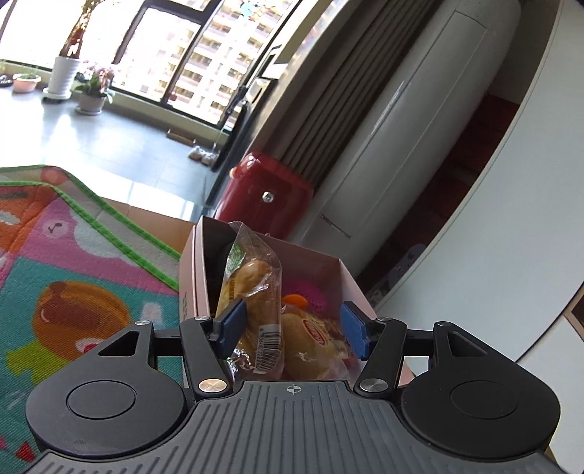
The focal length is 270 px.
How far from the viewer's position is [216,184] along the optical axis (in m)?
1.468

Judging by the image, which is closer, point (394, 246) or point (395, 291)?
point (395, 291)

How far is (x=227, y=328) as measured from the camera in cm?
10.2

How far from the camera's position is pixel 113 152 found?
1483 millimetres

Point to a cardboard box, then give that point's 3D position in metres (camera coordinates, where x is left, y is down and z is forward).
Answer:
(190, 288), at (0.086, 0.039, 0.212)

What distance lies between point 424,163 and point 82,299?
3.275ft

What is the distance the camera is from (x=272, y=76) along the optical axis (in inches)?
53.47

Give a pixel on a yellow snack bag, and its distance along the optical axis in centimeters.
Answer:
[310, 343], 20.1 centimeters

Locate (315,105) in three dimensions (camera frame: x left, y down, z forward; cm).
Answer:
(-7.5, -50.9, 94.3)

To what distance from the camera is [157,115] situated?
2213mm

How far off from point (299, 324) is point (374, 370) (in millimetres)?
148

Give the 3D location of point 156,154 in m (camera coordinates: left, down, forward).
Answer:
(1.049, -0.660, 1.814)

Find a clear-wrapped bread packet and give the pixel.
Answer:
(256, 292)

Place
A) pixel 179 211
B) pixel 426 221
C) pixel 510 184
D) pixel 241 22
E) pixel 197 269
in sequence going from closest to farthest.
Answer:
pixel 197 269, pixel 510 184, pixel 426 221, pixel 179 211, pixel 241 22

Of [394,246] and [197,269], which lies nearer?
[197,269]

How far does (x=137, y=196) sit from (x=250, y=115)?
736 mm

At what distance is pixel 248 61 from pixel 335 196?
2.172m

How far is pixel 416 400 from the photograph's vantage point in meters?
0.052

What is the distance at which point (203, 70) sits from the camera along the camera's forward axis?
220.9 centimetres

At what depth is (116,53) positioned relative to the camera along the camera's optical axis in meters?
1.749
